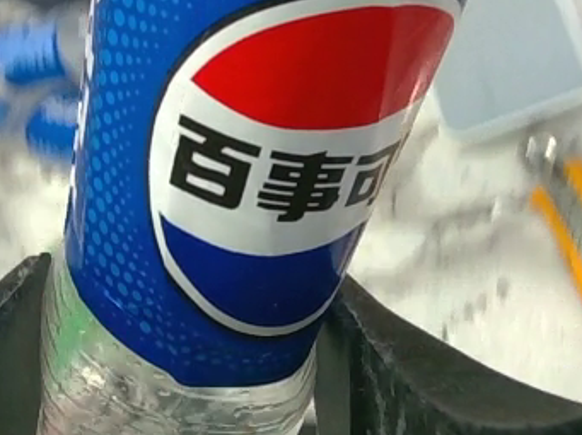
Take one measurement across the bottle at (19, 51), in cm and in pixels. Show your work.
True size ≈ 5.0 cm
Edges: (14, 24), (26, 87)
Apparent size = √((26 - 14)² + (87 - 24)²) = 64 px
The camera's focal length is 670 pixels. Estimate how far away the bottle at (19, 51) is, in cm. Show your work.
Depth = focal length × true size / apparent size = 670 × 5.0 / 64 = 52.3 cm
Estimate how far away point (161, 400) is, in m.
0.118
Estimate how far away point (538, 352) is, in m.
0.288
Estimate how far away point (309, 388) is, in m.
0.130
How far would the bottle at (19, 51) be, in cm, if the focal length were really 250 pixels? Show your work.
Depth = focal length × true size / apparent size = 250 × 5.0 / 64 = 19.5 cm
